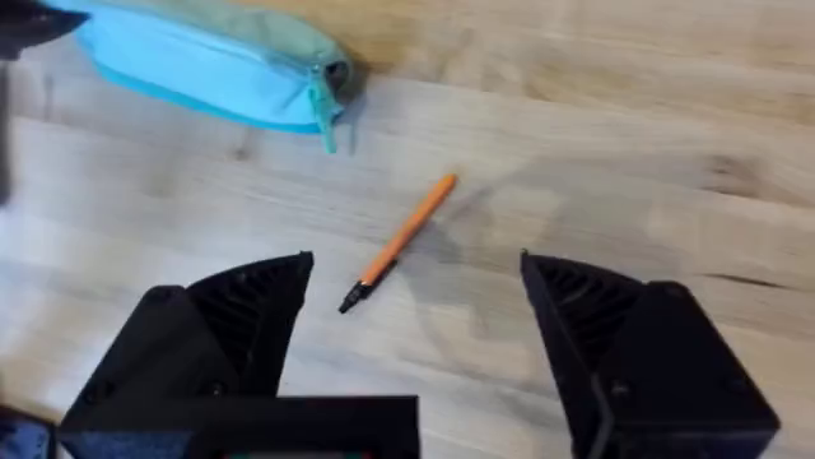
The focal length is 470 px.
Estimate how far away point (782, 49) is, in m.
0.325
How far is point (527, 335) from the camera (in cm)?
36.5
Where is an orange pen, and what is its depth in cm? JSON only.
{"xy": [383, 262], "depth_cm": 37.5}
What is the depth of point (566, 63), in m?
0.351
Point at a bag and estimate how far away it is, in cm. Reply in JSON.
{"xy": [231, 59], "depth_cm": 30.6}
